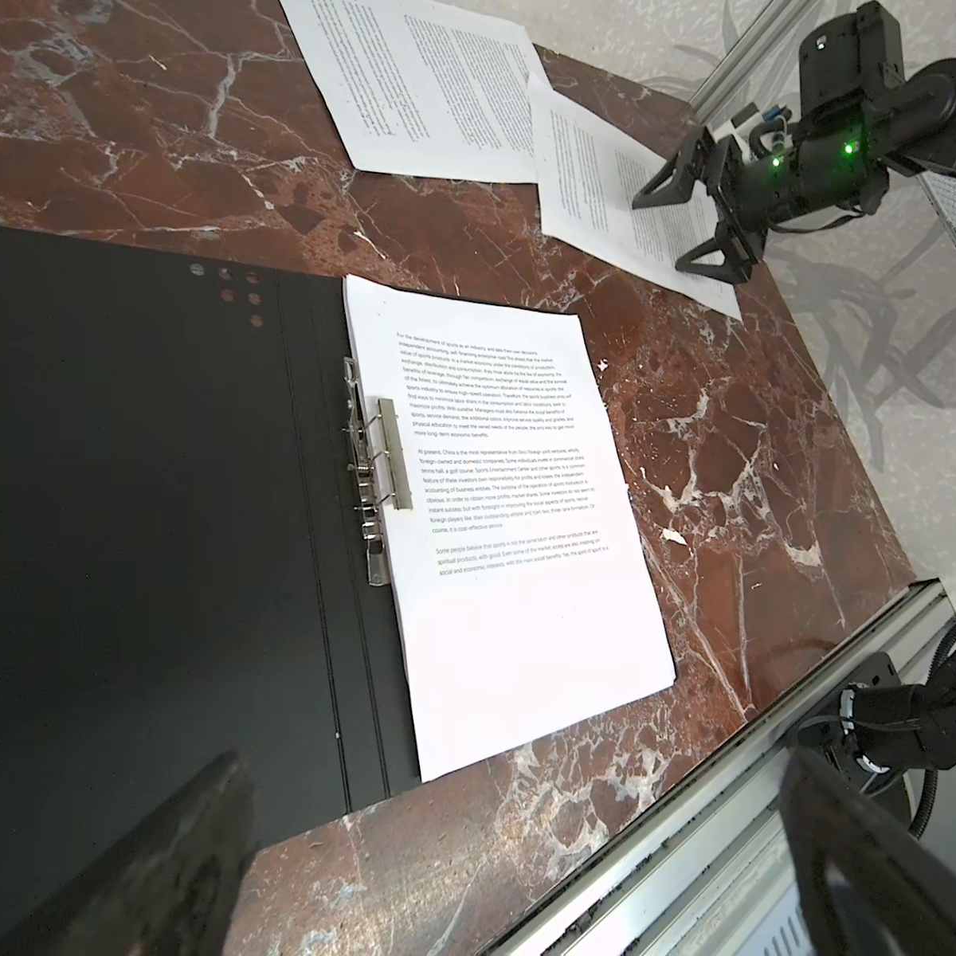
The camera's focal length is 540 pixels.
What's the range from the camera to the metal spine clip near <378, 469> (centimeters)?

33

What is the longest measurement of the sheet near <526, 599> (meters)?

0.30

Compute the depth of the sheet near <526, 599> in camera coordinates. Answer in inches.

14

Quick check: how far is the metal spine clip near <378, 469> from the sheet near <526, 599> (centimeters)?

13

